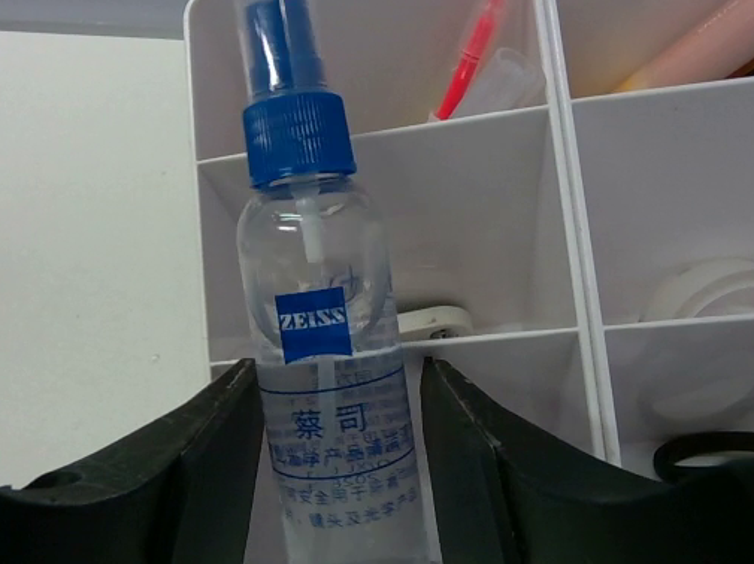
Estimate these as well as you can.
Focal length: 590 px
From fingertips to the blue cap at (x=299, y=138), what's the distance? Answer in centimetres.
6 centimetres

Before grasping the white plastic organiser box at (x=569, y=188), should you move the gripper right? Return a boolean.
true

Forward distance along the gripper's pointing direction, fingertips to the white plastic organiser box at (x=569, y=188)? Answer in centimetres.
3 centimetres

